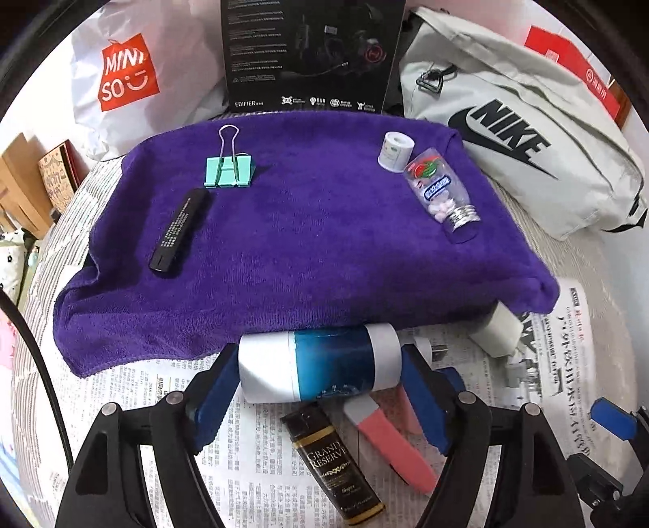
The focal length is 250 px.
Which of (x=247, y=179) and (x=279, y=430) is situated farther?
(x=247, y=179)

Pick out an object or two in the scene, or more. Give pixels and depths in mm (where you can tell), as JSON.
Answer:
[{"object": "blue-and-white bottle", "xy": [316, 367], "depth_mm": 102}, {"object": "purple towel", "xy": [304, 244], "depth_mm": 168}, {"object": "newspaper", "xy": [568, 365]}]

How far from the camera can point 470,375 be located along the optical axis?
0.442ft

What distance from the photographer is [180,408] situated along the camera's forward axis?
65mm

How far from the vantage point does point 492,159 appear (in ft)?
0.699

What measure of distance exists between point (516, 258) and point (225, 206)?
0.231m

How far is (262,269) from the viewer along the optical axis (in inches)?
6.15

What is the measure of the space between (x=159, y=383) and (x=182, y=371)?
0.76 inches

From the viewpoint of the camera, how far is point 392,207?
19.1 centimetres

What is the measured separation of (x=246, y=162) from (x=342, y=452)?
0.214m

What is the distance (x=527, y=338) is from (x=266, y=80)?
0.391 meters

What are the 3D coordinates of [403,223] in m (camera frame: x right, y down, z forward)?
(0.065, -0.045, 0.184)

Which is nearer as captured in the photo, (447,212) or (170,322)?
(170,322)

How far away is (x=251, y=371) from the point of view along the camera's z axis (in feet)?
0.330

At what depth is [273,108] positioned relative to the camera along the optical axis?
0.893 ft

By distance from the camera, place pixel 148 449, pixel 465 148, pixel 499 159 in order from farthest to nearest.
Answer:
pixel 465 148 → pixel 499 159 → pixel 148 449

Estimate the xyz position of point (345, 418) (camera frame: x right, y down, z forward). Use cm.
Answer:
(1.3, 7.4, 12.1)

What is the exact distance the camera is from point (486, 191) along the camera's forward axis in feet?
0.577
